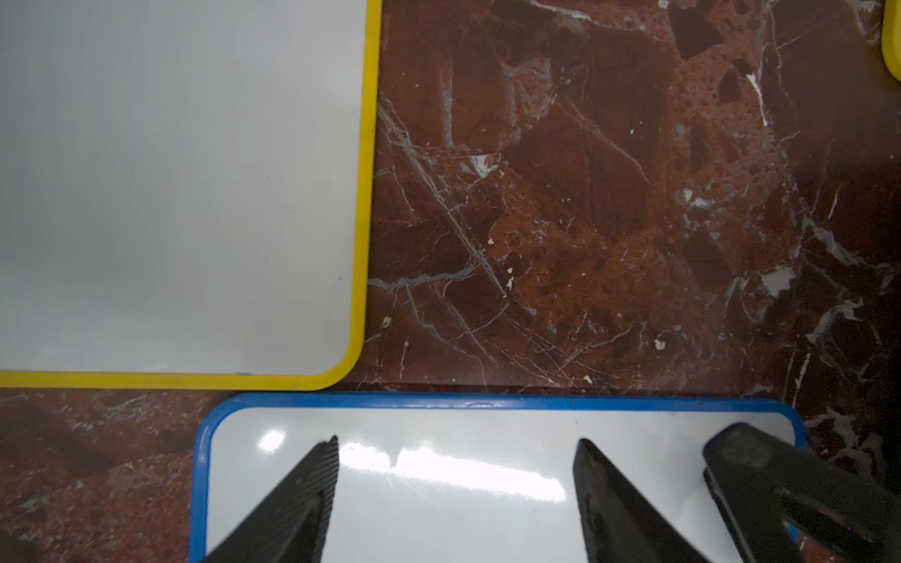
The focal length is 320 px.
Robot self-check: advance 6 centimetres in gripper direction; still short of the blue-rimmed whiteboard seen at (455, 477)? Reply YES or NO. NO
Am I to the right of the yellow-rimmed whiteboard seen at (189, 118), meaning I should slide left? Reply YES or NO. YES
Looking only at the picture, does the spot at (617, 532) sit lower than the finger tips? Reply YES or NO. YES
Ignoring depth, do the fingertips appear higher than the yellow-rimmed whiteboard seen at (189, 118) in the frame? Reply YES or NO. NO
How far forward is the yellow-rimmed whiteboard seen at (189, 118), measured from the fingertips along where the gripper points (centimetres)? 7.4 centimetres
